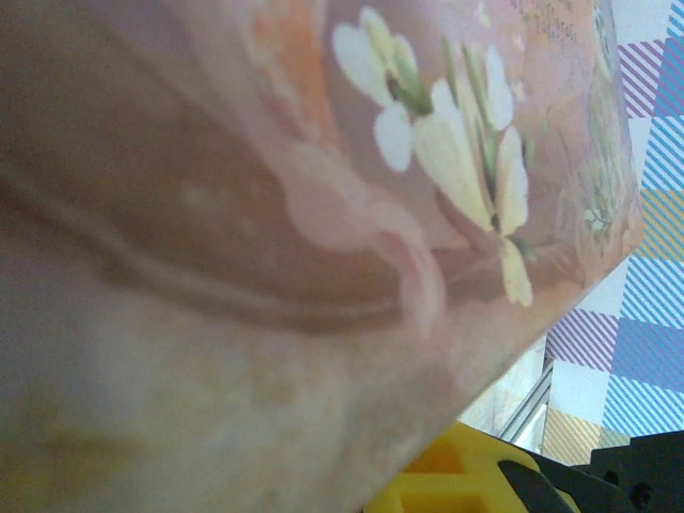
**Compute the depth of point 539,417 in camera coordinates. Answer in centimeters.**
About 63.4 cm from the camera.

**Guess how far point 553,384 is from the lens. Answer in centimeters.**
It's 65.8 cm away.

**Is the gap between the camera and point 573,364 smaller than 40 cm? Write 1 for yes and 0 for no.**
0

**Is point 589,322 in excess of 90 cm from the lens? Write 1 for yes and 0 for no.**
0

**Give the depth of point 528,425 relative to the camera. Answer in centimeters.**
Close to 58.6 cm.

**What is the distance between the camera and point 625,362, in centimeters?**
Close to 58.6 cm.

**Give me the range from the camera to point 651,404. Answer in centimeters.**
The camera is 57.7 cm from point 651,404.

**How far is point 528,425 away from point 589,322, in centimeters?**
My estimate is 17.4 cm.

